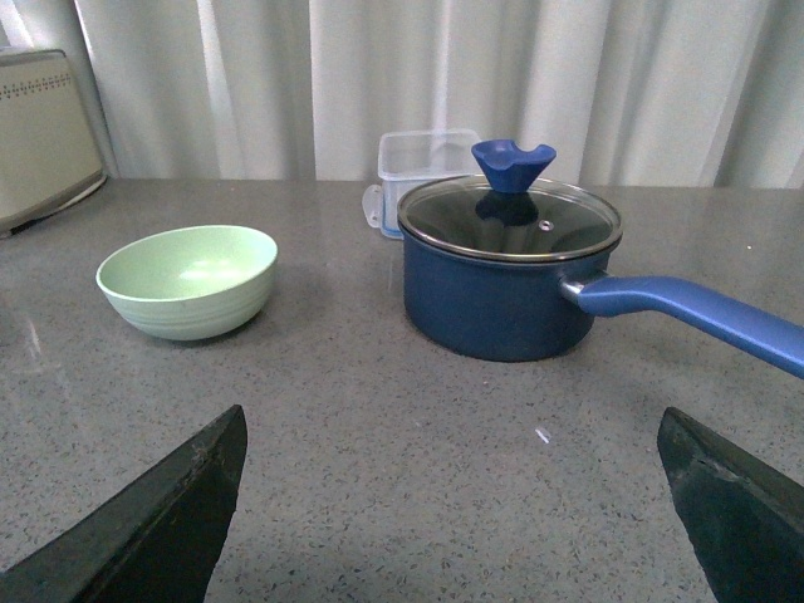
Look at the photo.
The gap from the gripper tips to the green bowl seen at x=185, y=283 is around 38.4 cm.
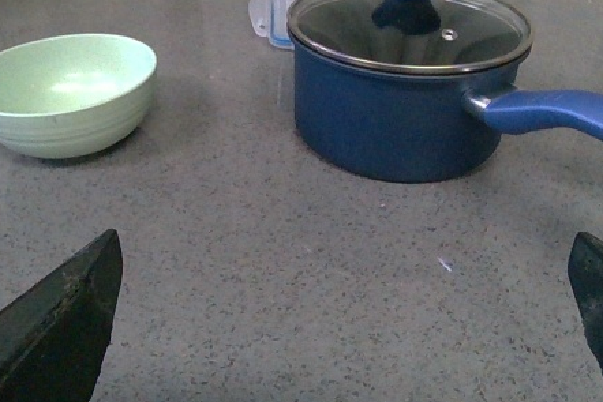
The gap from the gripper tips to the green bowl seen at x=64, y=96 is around 38.4 cm.
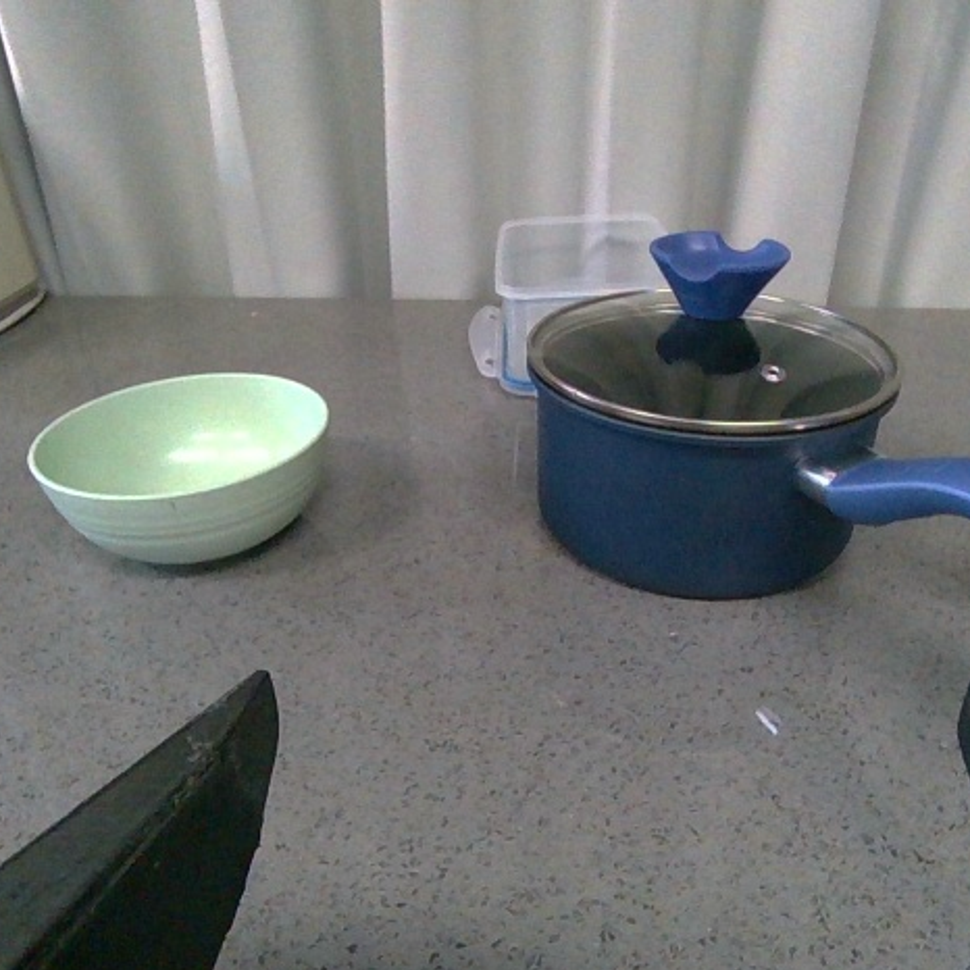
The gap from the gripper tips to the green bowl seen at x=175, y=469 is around 38.4 cm.
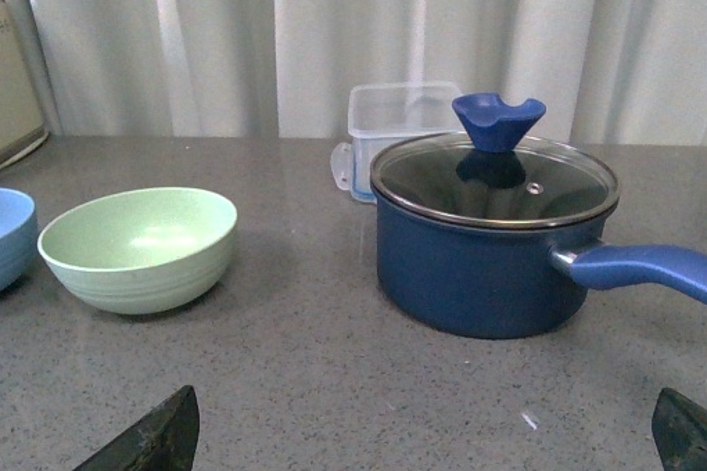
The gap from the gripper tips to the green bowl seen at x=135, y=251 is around 38.2 cm.
